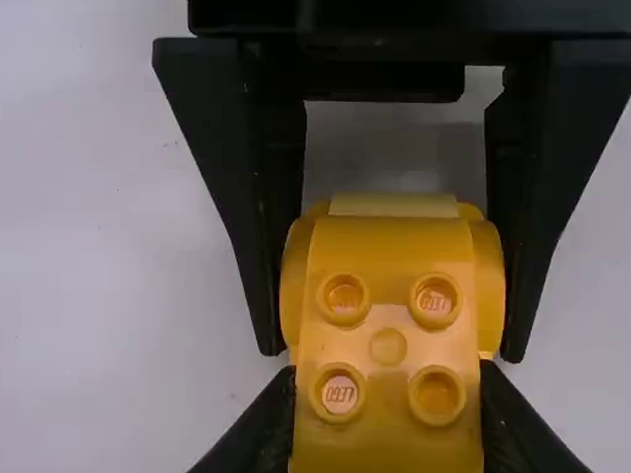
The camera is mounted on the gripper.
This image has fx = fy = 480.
- offset fingertips→the studded yellow block at [392, 292], gripper frame, all three axes
Options: right by 0 cm, down by 2 cm, forward by 0 cm | right by 0 cm, up by 2 cm, forward by 0 cm
- right by 0 cm, up by 2 cm, forward by 0 cm
